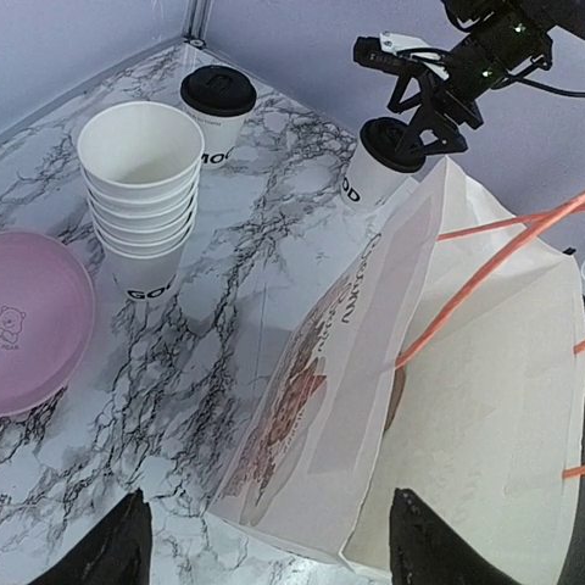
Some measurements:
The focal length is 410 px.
The z-distance from the camera to the pink plate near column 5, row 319 is 14.3 in.
The side of the gripper that the white paper bag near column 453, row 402 is on is the right.
Projected onto the approach axis, the distance from the fingertips to the white paper bag comes to 6.1 in.
Lining my fingers up with the pink plate takes a sideways move of 10.5 in left.
